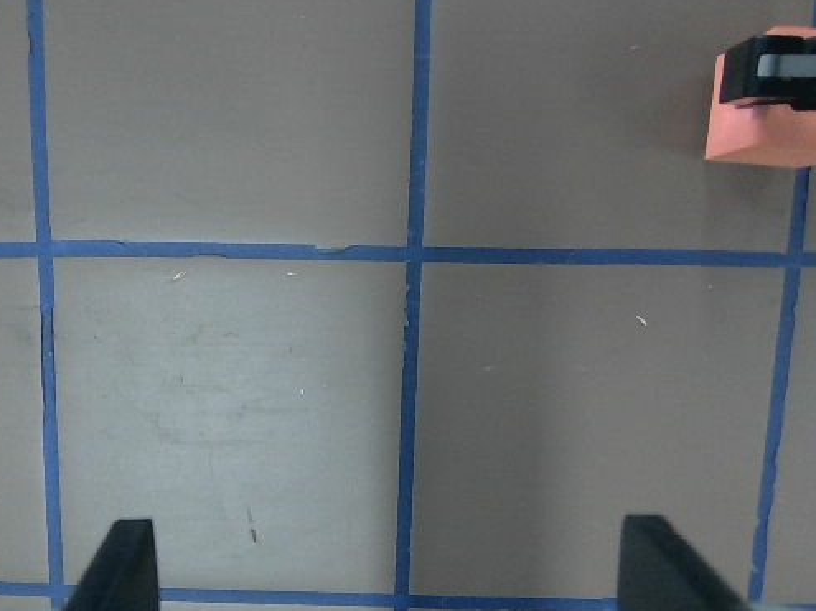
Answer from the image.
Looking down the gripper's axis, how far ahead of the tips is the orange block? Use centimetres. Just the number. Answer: 29.3
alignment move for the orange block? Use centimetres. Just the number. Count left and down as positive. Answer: [-21.2, -9.7]
